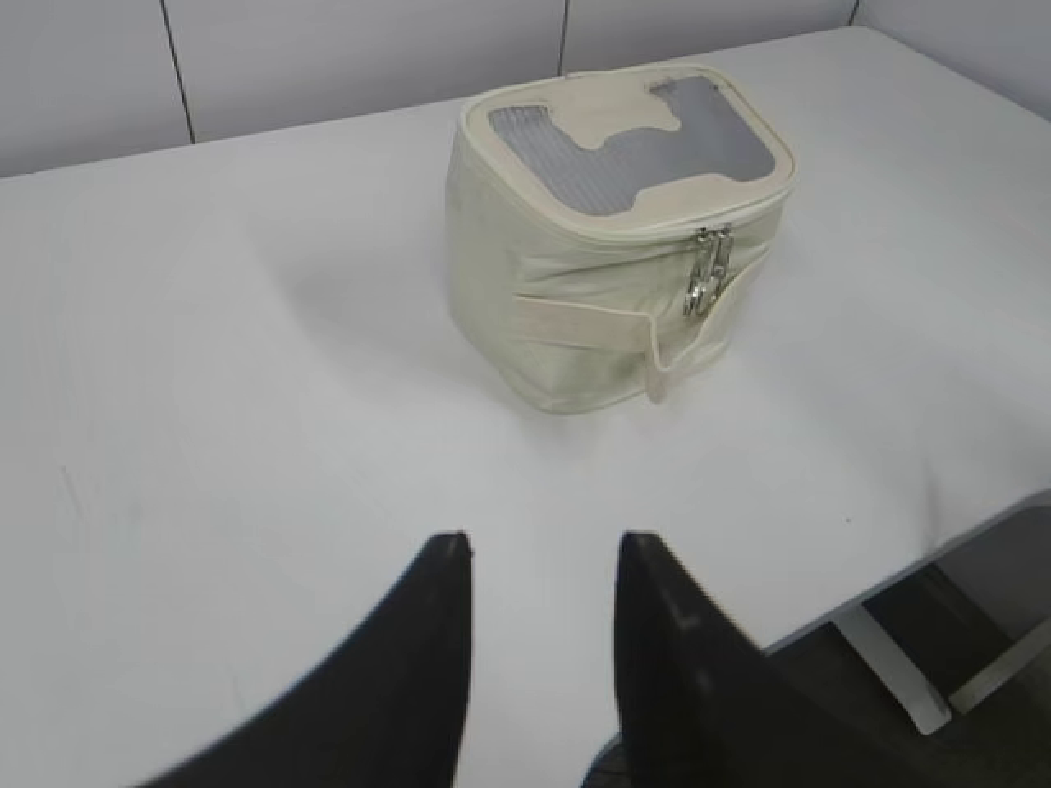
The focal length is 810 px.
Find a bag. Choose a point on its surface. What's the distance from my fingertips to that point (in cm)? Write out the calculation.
Where the fingertips would meet: pixel (543, 605), depth ≈ 12.0 cm
Bag: pixel (614, 197), depth ≈ 44.5 cm
Forward = object depth − fingertip depth = 44.5 − 12.0 = 32.5 cm
Right of the fingertips ≈ 4.7 cm
Down from the fingertips ≈ -12.9 cm
Straight-line distance = √(forward² + right² + down²) = √(32.5² + 4.7² + (-12.9)²) = 35.3 cm
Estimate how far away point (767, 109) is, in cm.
80.8
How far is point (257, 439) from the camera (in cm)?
48.2
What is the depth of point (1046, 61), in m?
0.847
